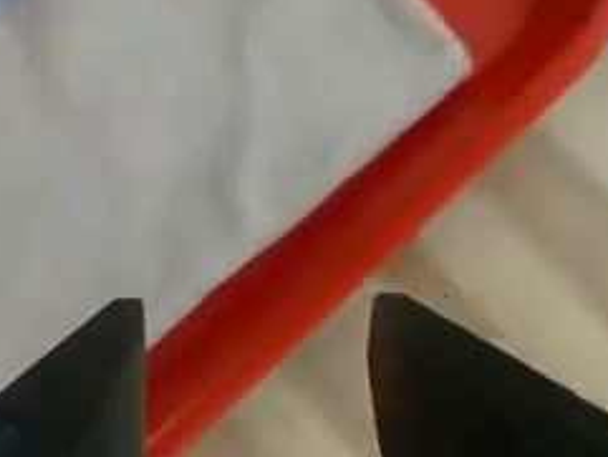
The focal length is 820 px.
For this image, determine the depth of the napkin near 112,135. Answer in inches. About 9.9 in from the camera.
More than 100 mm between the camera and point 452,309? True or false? True.
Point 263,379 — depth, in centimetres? Roughly 25.7 cm.
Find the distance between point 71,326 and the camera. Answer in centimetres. The depth is 24.1 cm.
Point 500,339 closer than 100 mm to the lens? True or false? False.
